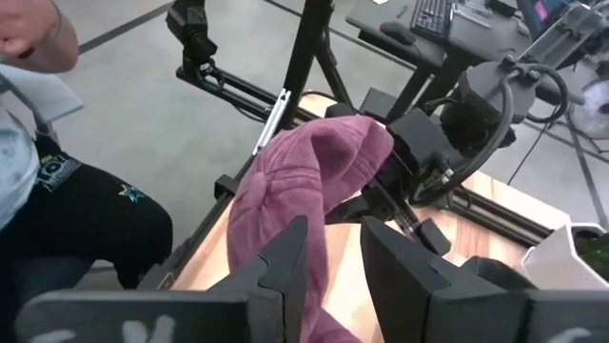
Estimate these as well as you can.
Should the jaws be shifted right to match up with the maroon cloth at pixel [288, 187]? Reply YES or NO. NO
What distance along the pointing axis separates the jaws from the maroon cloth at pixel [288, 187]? 2.3 centimeters
